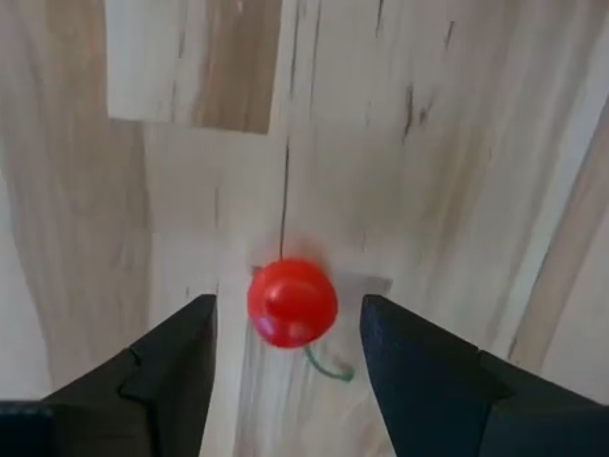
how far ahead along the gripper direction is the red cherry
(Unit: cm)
1.1 centimetres
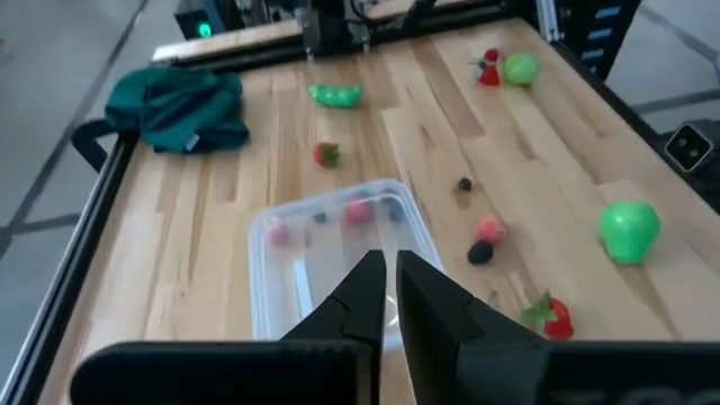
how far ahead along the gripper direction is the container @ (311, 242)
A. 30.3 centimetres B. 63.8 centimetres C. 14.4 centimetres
A. 30.3 centimetres
